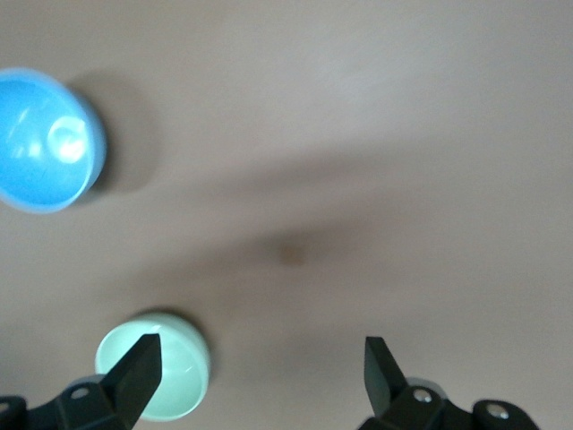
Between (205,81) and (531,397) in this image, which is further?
(531,397)

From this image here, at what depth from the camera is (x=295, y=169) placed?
1.218 ft

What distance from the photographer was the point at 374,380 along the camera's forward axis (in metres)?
0.13

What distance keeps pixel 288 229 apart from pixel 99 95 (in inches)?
9.91

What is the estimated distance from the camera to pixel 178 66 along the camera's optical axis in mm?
355

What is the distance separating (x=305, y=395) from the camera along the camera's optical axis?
0.45 meters

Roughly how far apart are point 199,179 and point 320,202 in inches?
5.41

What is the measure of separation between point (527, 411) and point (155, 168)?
53.2 cm

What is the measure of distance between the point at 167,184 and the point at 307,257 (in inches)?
7.03

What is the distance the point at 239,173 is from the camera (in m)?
0.38

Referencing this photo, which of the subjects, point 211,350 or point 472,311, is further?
point 211,350

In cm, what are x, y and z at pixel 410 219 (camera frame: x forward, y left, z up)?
(37.3, -13.1, -0.4)

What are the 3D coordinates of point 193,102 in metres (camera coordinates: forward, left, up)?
(0.363, 0.100, 0.120)

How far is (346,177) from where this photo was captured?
1.206 ft

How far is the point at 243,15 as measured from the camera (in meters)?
0.34

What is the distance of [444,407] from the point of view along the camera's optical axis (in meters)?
0.10

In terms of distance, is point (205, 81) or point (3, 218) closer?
point (205, 81)

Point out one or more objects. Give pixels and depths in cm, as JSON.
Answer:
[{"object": "green bowl", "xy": [171, 382], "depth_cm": 42.2}]
